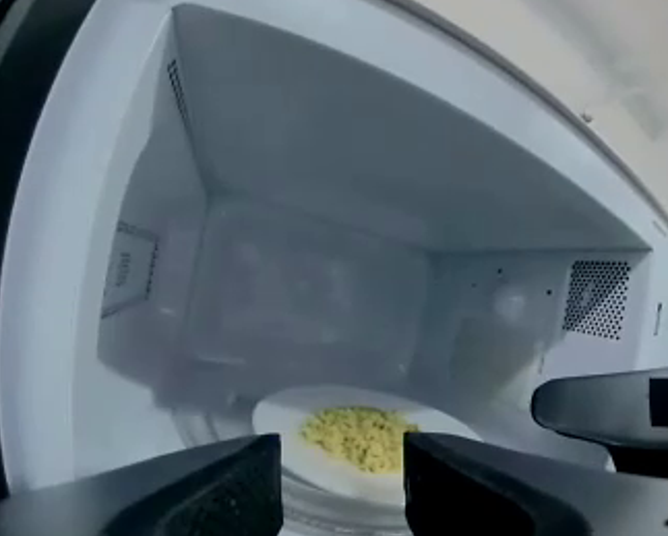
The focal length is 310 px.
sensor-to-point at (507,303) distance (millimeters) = 267
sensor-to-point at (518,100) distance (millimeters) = 104
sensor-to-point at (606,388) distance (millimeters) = 99
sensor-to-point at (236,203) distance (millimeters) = 321
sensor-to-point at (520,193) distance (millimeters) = 148
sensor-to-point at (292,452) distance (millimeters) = 148
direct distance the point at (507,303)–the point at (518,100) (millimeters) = 212
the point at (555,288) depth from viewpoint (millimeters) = 223
